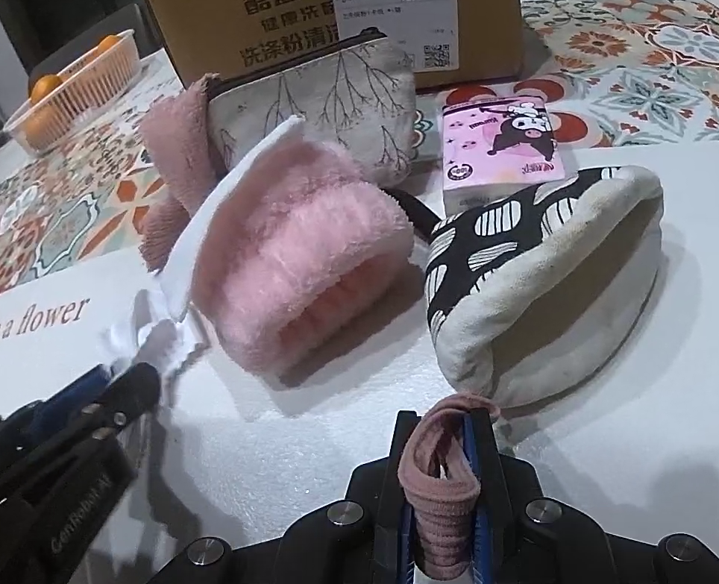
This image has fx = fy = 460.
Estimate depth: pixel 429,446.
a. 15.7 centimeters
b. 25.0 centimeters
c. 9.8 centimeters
c
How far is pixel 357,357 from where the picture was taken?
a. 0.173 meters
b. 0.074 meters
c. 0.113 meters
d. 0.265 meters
a
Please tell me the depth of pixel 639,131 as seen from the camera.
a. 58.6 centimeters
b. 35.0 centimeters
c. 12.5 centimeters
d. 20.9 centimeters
d
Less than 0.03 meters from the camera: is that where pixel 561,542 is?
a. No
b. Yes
a
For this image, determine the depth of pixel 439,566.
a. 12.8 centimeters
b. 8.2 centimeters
b
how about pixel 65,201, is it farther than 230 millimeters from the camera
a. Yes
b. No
a
